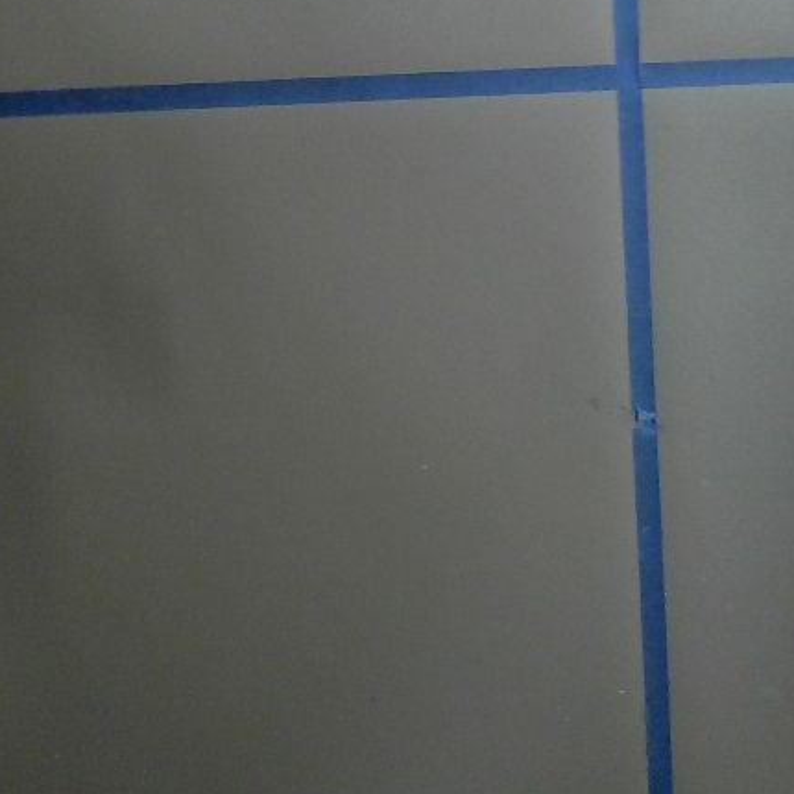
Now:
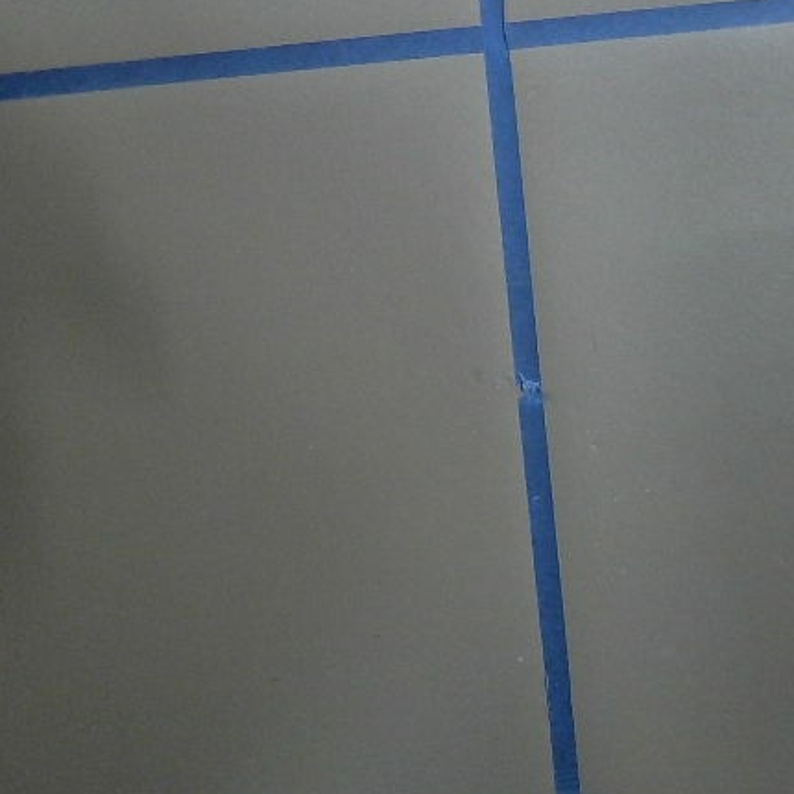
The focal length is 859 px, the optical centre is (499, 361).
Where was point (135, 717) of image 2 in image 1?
[227, 734]
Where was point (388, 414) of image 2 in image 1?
[503, 438]
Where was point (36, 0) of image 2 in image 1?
[185, 17]
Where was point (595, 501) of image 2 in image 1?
[703, 536]
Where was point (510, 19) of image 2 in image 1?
[644, 60]
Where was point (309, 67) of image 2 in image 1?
[446, 95]
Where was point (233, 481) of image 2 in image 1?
[344, 497]
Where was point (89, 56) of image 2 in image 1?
[233, 73]
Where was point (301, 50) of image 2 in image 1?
[440, 79]
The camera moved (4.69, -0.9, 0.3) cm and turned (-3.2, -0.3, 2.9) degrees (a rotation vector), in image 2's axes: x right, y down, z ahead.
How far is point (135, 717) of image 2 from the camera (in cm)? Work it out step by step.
Same point in image 1: (227, 734)
Lens distortion: small
With the camera's turn undone = (227, 734) rotated by (3.2, 0.3, -2.9) degrees = (256, 690)
Parallax in x = 256 - 135 = 121 px
Pixels from centre = 256 - 499 = -243 px
Depth = (focal length * move right - pixels from centre * move ahead) / parallax = (859 * 4.69 - (-243) * 0.3) / 121 = (4028.71 - (-72.9)) / 121 = 4101.61 / 121 = 33.9 cm
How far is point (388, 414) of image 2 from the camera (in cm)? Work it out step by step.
Same point in image 1: (503, 438)
Lens distortion: small
With the camera's turn undone = (503, 438) rotated by (3.2, 0.3, -2.9) degrees = (510, 389)
Parallax in x = 510 - 388 = 122 px
Pixels from centre = 510 - 499 = 11 px
Depth = (focal length * move right - pixels from centre * move ahead) / parallax = (859 * 4.69 - 11 * 0.3) / 122 = (4028.71 - 3.3) / 122 = 4025.41 / 122 = 33.0 cm
